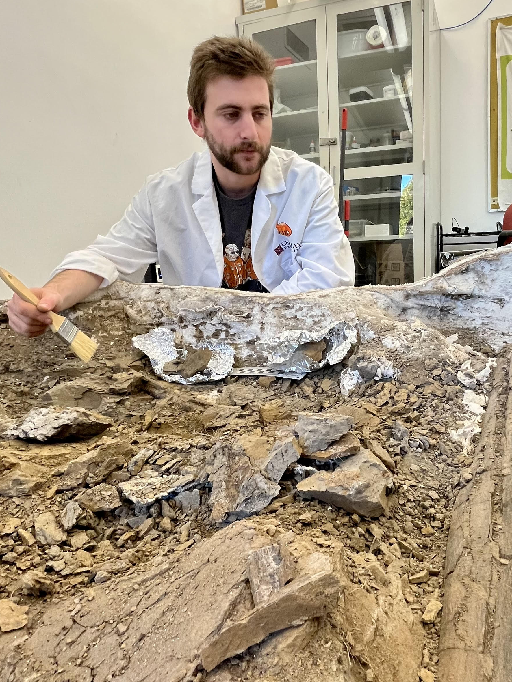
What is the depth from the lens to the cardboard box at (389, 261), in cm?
325.0
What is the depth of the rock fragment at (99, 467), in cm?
70.6
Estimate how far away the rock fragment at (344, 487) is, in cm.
62.5
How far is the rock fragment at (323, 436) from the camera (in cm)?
72.3
